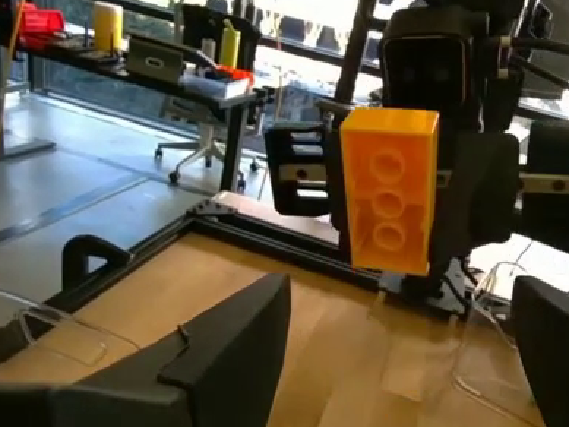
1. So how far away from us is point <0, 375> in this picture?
approx. 0.46 metres
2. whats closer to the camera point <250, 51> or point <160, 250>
point <160, 250>
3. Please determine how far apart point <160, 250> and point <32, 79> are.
approx. 3.83 metres
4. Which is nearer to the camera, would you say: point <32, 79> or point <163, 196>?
point <163, 196>
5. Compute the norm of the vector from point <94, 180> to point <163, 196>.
approx. 0.40 metres
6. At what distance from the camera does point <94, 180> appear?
approx. 2.88 metres
